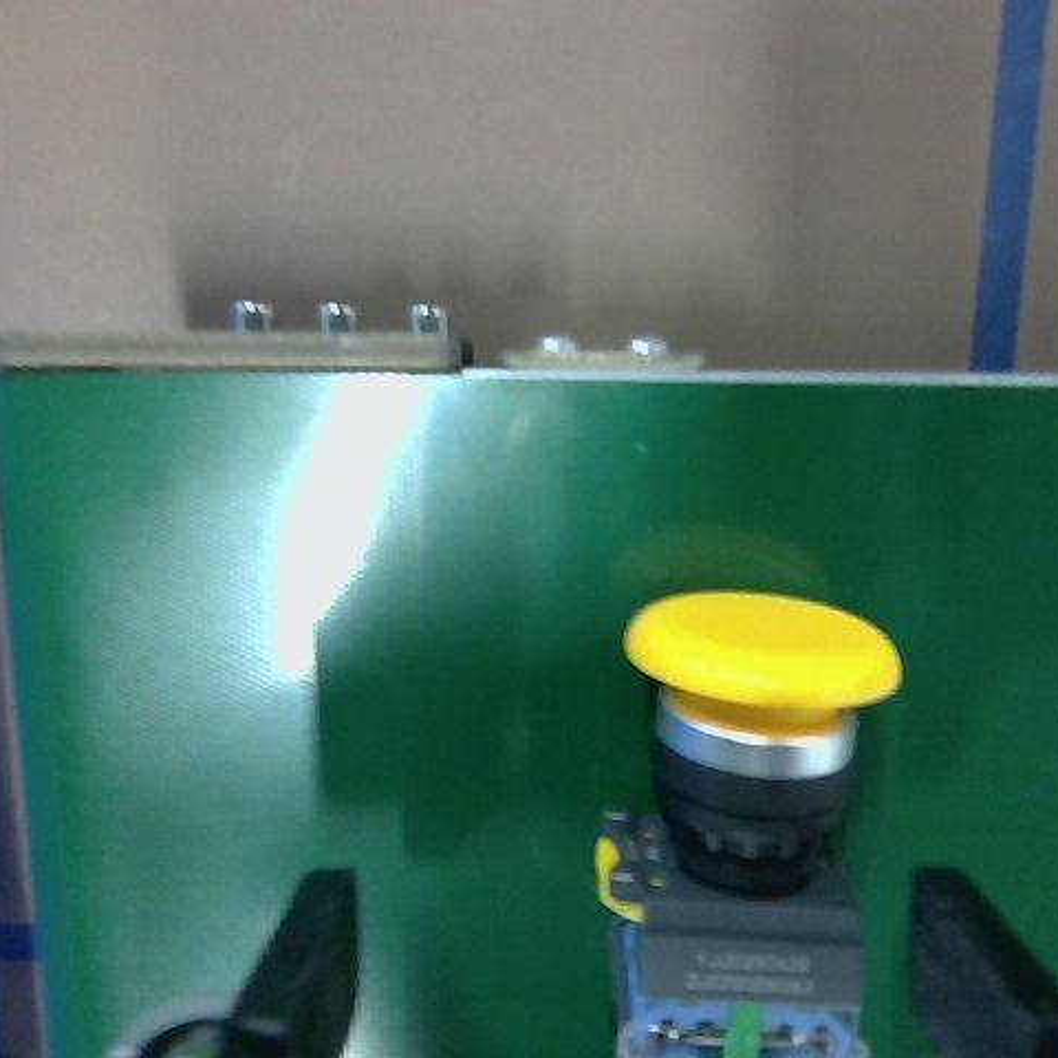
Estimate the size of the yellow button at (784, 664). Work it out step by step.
Real size ~ 4.4 cm
Opposite edges: (628, 656), (901, 670)
Size in the image = sqrt((901 - 628)**2 + (670 - 656)**2) = 273 px
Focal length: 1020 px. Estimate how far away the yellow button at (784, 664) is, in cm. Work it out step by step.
Distance from the camera = focal length * real size / size in the image = 1020 * 4.4 / 273 = 16.4 cm
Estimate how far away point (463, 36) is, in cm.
21.9
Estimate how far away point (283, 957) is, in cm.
12.3
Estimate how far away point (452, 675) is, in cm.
17.2
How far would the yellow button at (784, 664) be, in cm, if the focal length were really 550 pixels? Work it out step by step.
Distance from the camera = focal length * real size / size in the image = 550 * 4.4 / 273 = 8.9 cm
